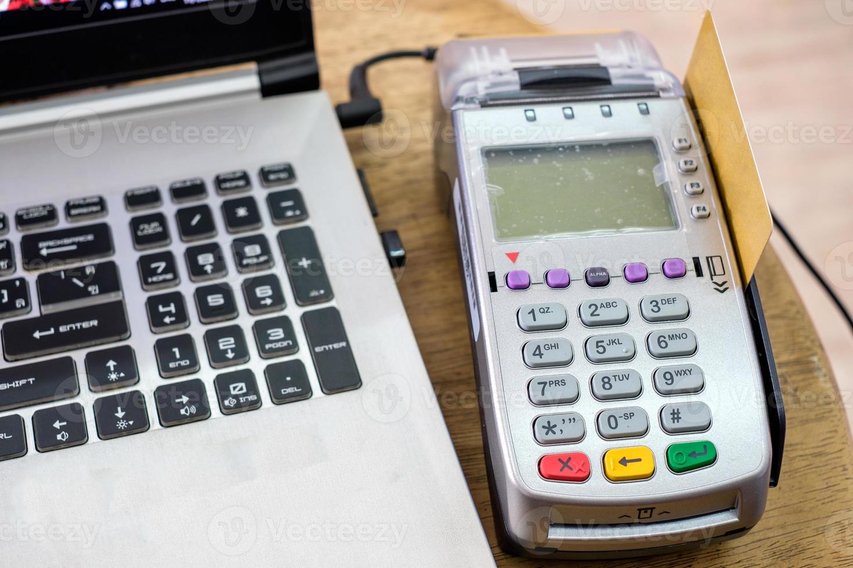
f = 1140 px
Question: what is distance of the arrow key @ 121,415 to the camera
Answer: about 0.369 meters

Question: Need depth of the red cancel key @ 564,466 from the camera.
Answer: about 0.348 meters

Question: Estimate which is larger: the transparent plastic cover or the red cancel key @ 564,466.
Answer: the transparent plastic cover

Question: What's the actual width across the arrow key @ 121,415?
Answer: about 0.017 meters

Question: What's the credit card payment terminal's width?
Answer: about 0.089 meters

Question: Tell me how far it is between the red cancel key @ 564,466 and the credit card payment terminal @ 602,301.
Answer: about 0.060 meters

